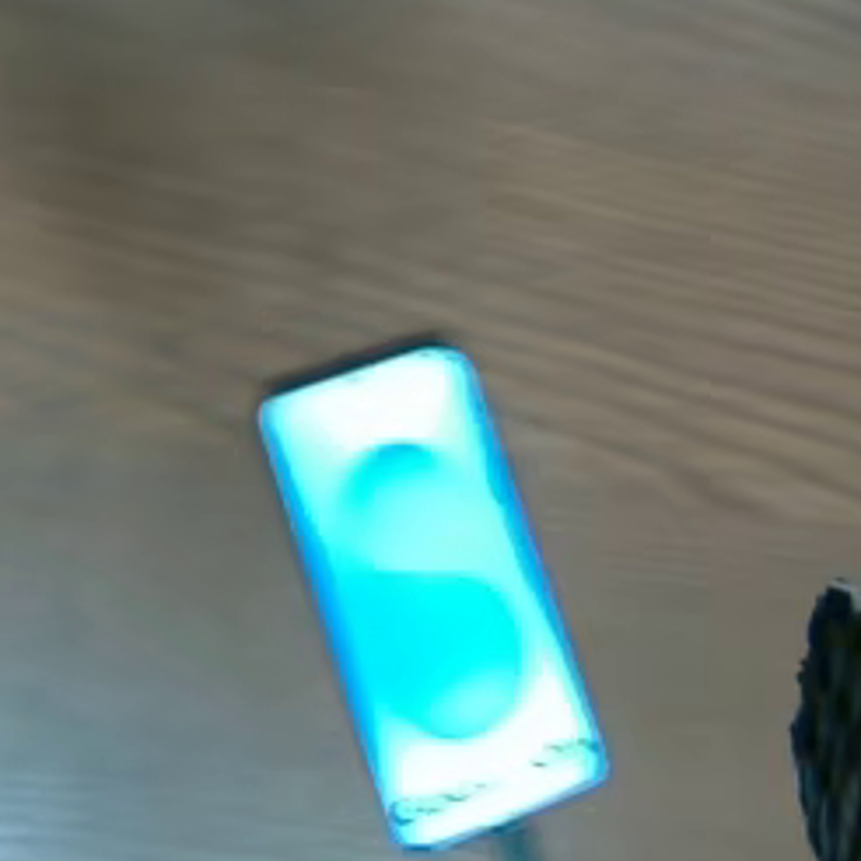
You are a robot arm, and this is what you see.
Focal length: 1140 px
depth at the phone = 38.3 cm
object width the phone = 8.1 cm
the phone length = 16.3 cm
